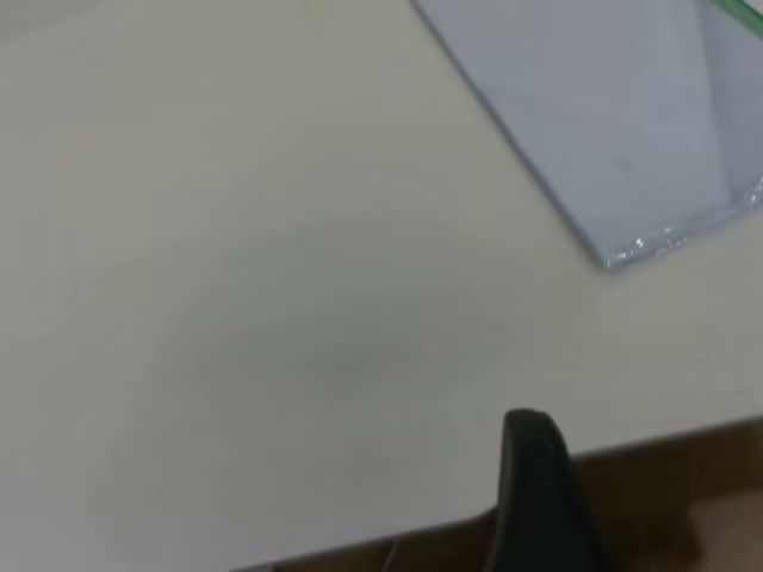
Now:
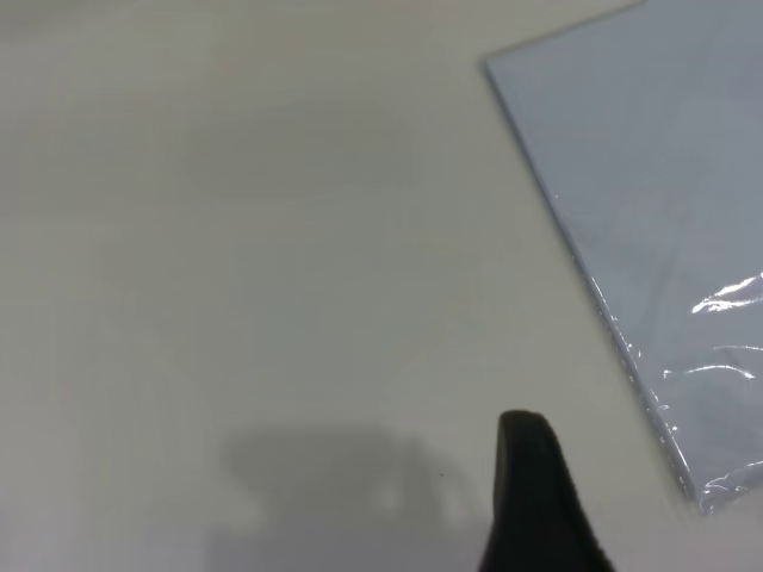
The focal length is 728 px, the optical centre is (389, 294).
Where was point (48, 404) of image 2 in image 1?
[79, 244]
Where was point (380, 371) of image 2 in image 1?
[342, 202]
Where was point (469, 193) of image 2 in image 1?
[404, 77]
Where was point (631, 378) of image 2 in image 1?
[543, 188]
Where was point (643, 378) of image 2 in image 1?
[553, 186]
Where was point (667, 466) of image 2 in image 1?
[579, 247]
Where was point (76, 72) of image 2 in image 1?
[102, 28]
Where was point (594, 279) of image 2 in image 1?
[507, 123]
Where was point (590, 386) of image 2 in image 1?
[512, 198]
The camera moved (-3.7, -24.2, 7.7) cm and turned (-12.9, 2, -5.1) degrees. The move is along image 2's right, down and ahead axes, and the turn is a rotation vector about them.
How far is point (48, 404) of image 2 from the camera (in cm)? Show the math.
In image 1: (79, 244)
Lens distortion: small
Without the rotation = (79, 244) rotated by (12.9, -2, 5.1) degrees = (47, 41)
Shift in y = 41 - 404 = -363 px
Pixels from centre = 41 - 294 = -253 px
Depth = (focal length × move down - pixels from centre × move ahead) / shift = (728 × (-24.2) - (-253) × 7.7) / (-363) = (-17617.6 - (-1948.1)) / (-363) = -15669.5 / (-363) = 43.2 cm
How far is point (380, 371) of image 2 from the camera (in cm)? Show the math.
In image 1: (342, 202)
Lens distortion: small
Without the rotation = (342, 202) rotated by (12.9, -2, 5.1) degrees = (329, 22)
Shift in y = 22 - 371 = -349 px
Pixels from centre = 22 - 294 = -272 px
Depth = (focal length × move down - pixels from centre × move ahead) / shift = (728 × (-24.2) - (-272) × 7.7) / (-349) = (-17617.6 - (-2094.4)) / (-349) = -15523.2 / (-349) = 44.5 cm
